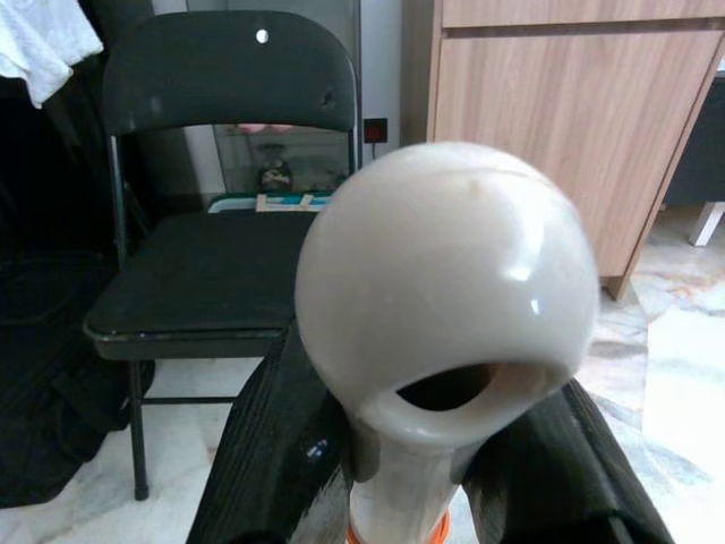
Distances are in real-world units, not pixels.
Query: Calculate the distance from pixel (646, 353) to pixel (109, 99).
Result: 122.0 centimeters
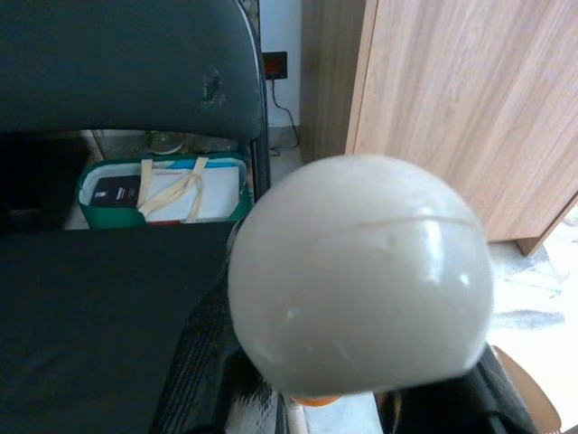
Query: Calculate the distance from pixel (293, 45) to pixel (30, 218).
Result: 80.7 centimeters
